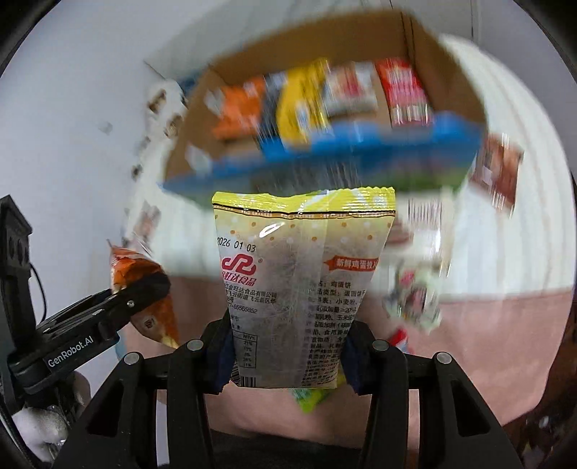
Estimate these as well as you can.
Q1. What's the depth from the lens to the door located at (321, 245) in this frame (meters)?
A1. not in frame

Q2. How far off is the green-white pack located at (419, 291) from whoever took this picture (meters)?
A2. 0.181 m

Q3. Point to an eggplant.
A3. eggplant not visible

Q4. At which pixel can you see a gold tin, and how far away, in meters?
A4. no gold tin in this image

